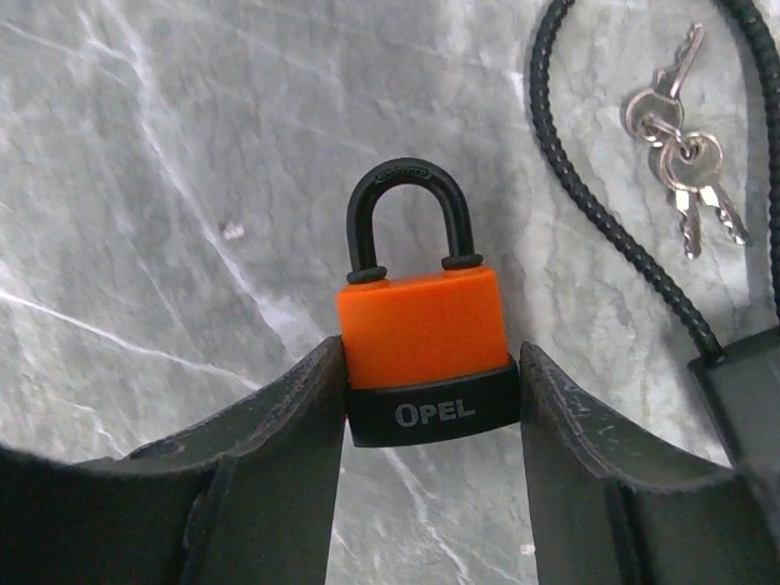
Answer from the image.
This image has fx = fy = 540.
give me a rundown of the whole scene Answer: An orange and black padlock sits between two dark gripper fingers over a grey marbled surface. To the right there's a small bunch of silver keys, next to a black braided cord or cable joined to a dark block-like body at the right edge.
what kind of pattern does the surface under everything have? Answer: Grey marble with white veins
How wide does the hand have to open to take the orange padlock located at (423, 323)? Answer: 4.0cm.
How long is the orange padlock located at (423, 323), as best you can tell? Answer: 7.1cm.
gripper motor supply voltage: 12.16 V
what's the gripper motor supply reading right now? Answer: 12.16 V
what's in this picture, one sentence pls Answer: A gripper's two dark fingers are on either side of an orange and black padlock on a marbled surface, with some keys and a black braided loop off to the right.
